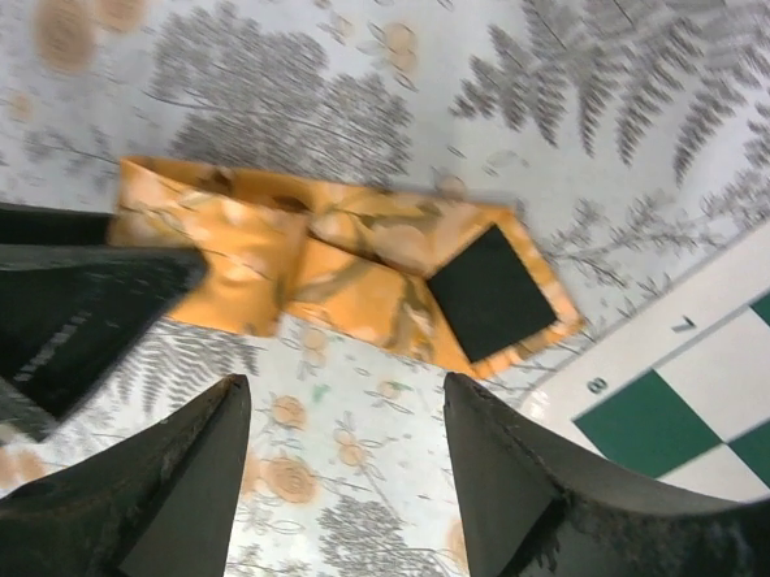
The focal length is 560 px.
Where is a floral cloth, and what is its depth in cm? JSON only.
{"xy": [337, 278], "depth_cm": 24.0}
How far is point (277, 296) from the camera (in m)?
0.236
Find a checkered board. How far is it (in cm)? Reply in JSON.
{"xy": [727, 395], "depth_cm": 20.0}
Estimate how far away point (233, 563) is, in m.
0.332
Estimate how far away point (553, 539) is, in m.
0.071
